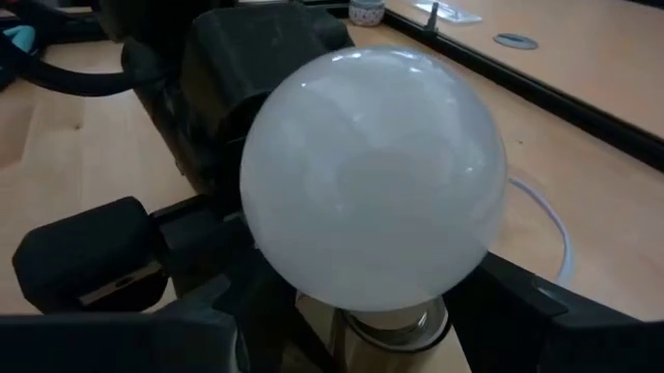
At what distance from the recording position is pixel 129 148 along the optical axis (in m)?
0.301

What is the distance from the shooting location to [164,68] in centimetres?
14.9

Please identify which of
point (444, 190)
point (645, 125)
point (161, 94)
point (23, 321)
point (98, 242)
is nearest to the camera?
point (23, 321)

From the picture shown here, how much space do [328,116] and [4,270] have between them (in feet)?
0.813

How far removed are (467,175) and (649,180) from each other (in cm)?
36.8

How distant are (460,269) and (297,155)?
0.041 m

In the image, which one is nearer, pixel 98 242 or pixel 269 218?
pixel 269 218

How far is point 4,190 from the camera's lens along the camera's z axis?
0.253m

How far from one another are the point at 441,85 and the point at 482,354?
0.062 metres

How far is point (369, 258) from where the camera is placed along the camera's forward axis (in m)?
0.068

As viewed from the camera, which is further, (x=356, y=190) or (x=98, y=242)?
(x=98, y=242)

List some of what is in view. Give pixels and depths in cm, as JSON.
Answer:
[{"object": "lightbulb", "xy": [374, 176], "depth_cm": 6.6}]

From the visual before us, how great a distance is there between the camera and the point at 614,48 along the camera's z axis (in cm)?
60.7

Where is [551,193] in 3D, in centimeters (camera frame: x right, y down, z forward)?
(18.8, 0.4, 29.2)

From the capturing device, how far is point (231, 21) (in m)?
0.100

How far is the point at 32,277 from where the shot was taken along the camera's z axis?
0.101 meters

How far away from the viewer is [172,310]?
5.8 cm

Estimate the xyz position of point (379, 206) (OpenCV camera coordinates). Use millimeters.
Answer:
(9, 4, 66)
